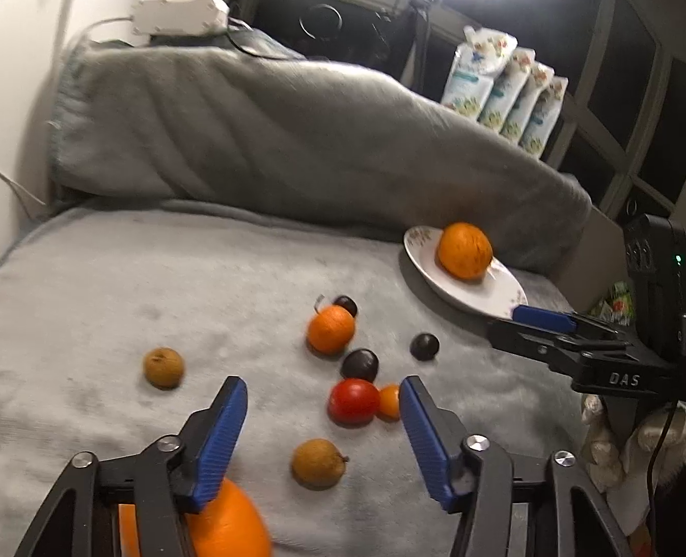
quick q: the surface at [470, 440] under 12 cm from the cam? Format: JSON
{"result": true}
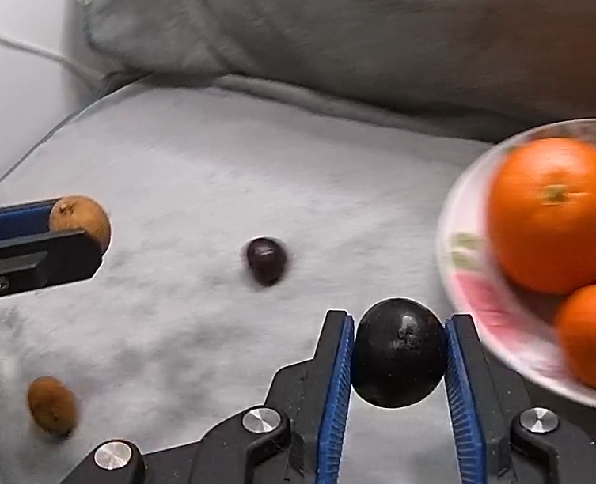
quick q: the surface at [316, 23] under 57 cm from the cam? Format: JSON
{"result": true}
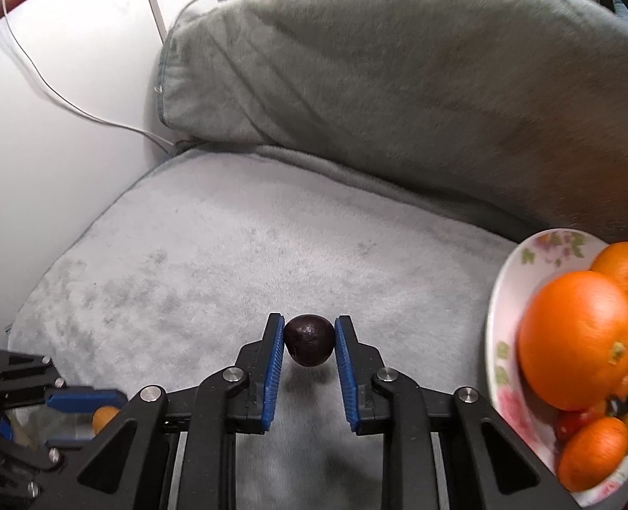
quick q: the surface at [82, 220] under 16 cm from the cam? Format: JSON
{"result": false}
